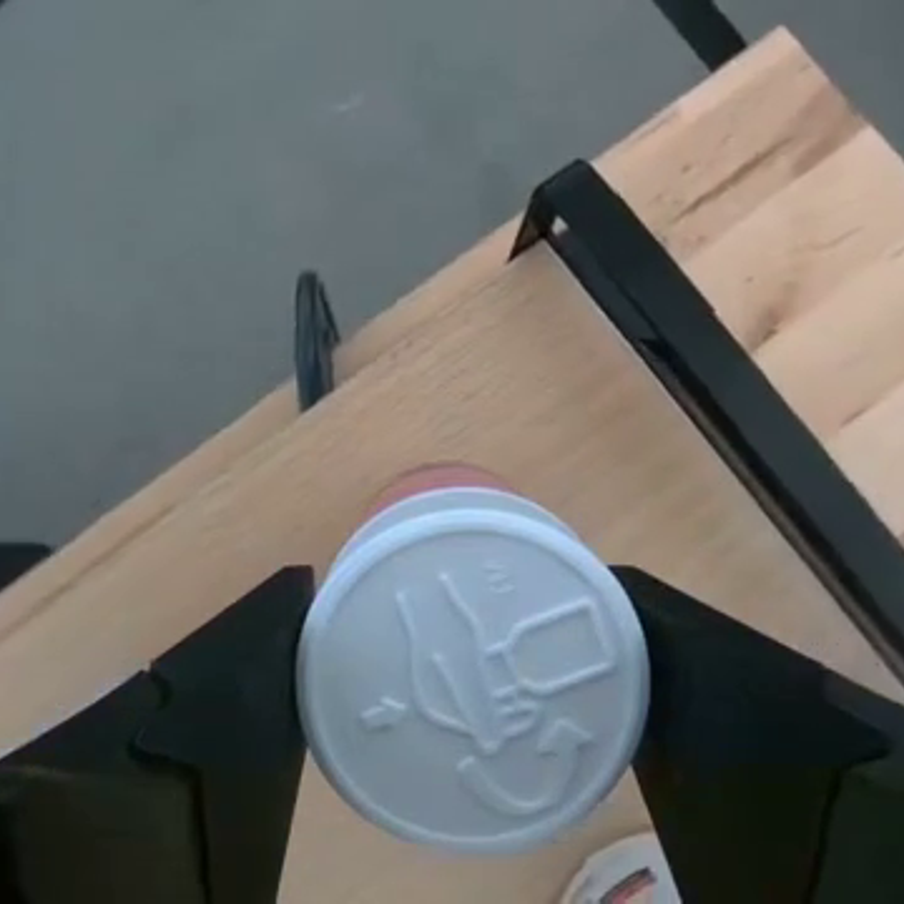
the white cap at 473,656 est. width (centimeters) ... 4
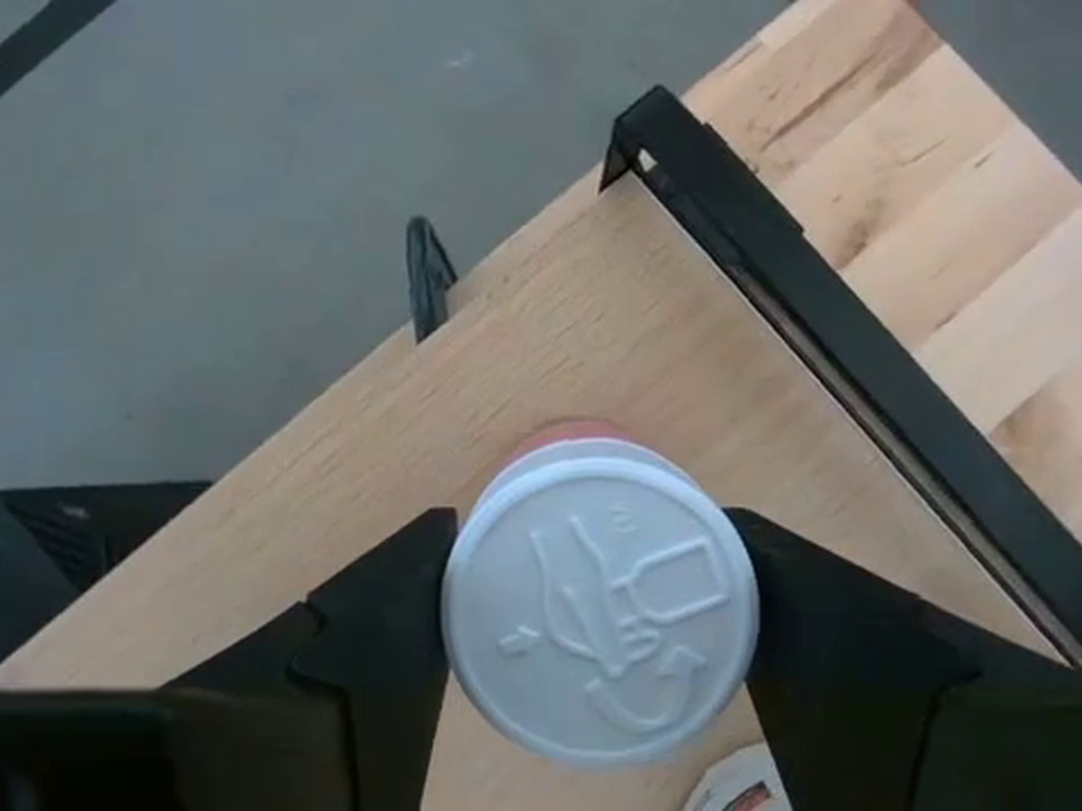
the cap at 600,586 est. width (centimeters) ... 4
